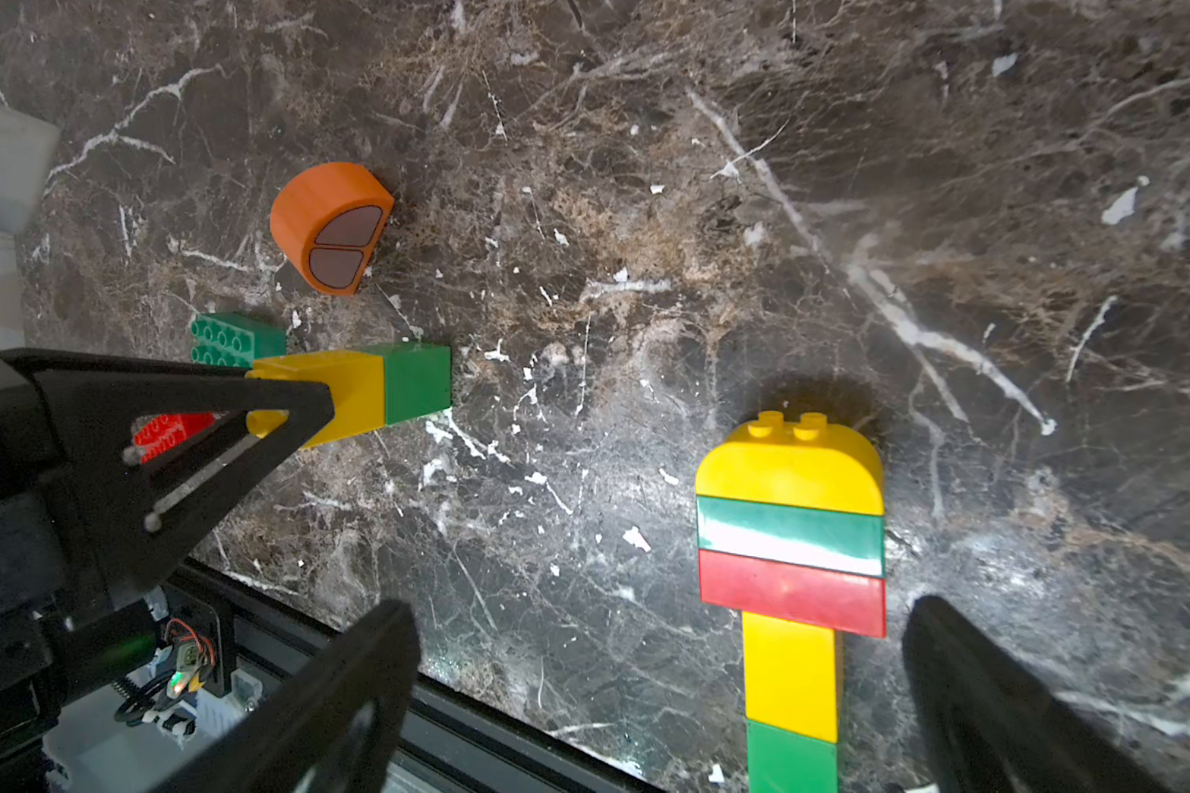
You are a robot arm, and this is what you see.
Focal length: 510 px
### Please work out how wide the yellow brick at (792, 652) is. No need to be exact. Tell me briefly.
The real-world width of the yellow brick at (792, 652) is close to 33 mm.

### How far is the yellow brick at (792, 652) from where the picture was taken? No need to be exact. Tell me briefly.
The yellow brick at (792, 652) appears at a camera distance of 178 mm.

### Can you estimate how wide the green oblong brick at (838, 541) actually is? No need to be exact. Tell me briefly.
Width-wise, the green oblong brick at (838, 541) comes in at 18 mm.

### Next: overall length of the green oblong brick at (838, 541). No need to be exact. Tell me briefly.
The estimated length of the green oblong brick at (838, 541) is 62 mm.

